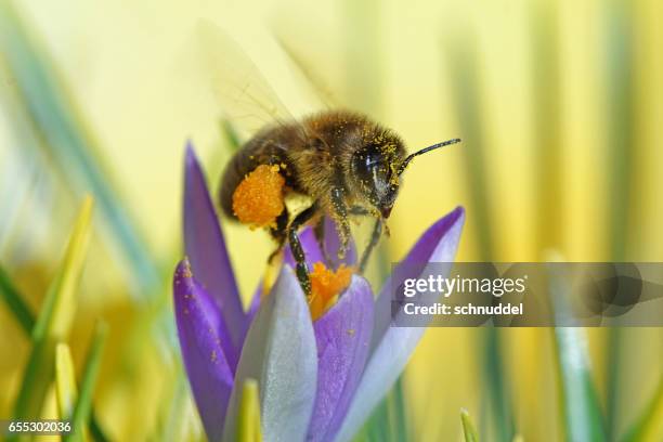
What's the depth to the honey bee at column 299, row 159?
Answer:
7.2 cm
